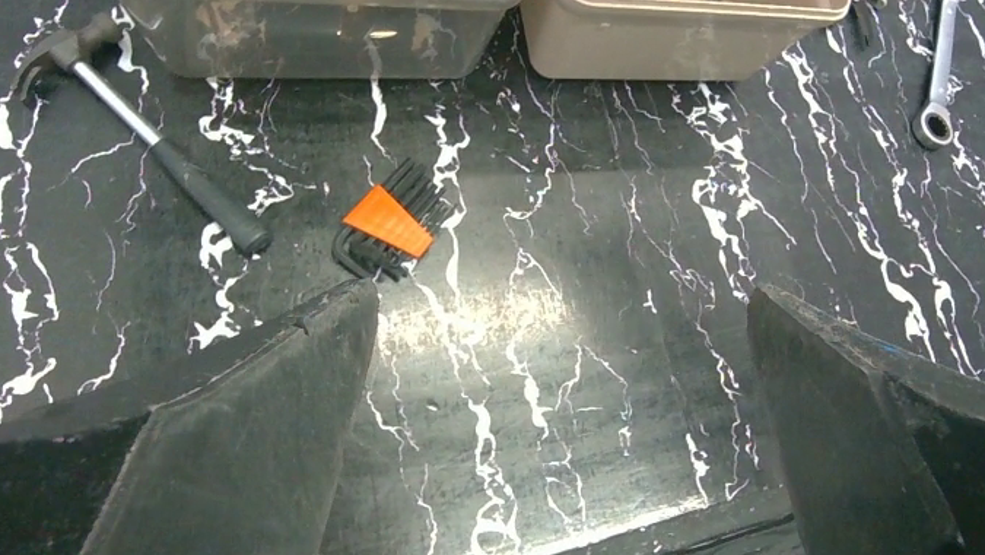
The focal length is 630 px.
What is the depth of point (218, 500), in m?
0.084
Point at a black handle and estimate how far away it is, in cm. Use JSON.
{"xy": [222, 208], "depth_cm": 34.7}
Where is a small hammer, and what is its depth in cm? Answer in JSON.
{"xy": [63, 51], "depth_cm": 35.1}
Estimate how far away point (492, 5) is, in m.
0.343
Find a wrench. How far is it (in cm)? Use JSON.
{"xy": [930, 124], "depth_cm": 57.4}
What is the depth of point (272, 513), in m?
0.099
